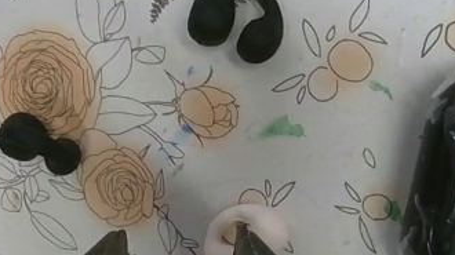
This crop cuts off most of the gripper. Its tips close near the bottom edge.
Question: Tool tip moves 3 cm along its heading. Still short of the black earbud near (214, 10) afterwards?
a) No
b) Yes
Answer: b

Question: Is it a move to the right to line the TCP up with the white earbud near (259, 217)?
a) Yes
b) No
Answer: a

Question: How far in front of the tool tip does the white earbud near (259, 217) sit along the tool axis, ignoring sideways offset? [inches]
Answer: 0.7 in

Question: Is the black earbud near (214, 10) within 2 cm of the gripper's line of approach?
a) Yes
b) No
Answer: b

